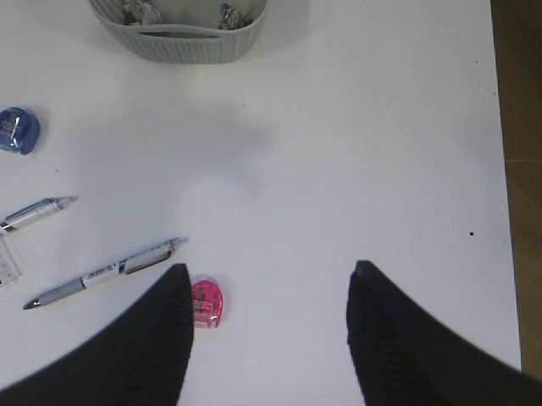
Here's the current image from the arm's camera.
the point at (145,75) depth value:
16.5 in
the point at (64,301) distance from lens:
15.0 in
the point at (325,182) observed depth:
16.5 in
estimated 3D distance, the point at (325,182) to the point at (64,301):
10.6 in
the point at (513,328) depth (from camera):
16.3 in
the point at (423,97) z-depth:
17.4 in
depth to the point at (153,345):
3.3 in
